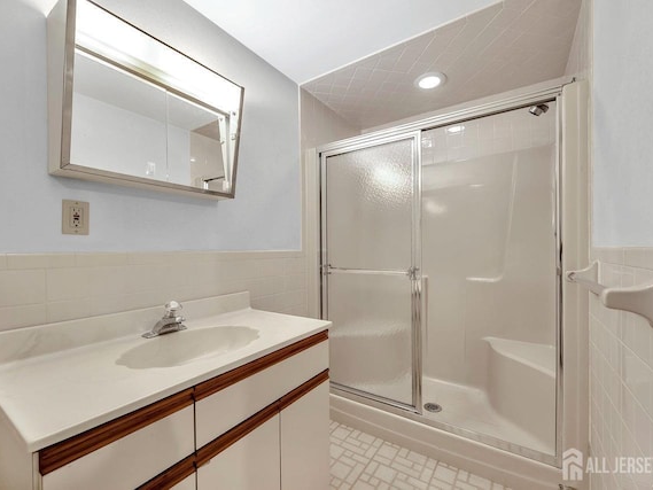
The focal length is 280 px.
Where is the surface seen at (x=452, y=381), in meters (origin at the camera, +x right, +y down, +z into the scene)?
(0.94, 1.01, 2.05)

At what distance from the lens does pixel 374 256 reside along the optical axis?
184cm

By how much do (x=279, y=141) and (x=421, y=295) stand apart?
127 cm

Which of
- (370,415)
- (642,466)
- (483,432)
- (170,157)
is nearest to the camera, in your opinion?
(642,466)

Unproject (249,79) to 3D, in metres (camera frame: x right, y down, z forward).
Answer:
(-0.42, -0.91, 1.58)

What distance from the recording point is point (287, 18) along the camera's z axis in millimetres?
1375

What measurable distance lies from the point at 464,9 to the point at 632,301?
4.56 ft

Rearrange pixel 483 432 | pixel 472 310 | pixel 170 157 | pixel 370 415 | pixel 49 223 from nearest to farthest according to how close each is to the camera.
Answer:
pixel 49 223 < pixel 170 157 < pixel 483 432 < pixel 370 415 < pixel 472 310

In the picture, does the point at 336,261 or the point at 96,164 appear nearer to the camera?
the point at 96,164

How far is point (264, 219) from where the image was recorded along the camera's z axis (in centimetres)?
165

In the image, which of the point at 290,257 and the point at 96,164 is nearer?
the point at 96,164

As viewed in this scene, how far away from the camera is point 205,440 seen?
0.74 m

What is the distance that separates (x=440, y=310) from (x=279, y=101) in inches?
73.1

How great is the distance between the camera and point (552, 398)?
4.34 feet

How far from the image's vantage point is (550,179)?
5.57ft

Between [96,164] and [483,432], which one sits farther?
[483,432]

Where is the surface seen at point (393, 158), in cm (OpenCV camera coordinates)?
(41, -53, 173)

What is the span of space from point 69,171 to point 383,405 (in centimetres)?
183

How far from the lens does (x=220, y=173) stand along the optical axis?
1369mm

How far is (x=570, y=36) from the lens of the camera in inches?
53.1

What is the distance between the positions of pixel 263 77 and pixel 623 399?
2017 mm

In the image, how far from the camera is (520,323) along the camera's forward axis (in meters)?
1.86

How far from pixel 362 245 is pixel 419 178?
0.56 metres
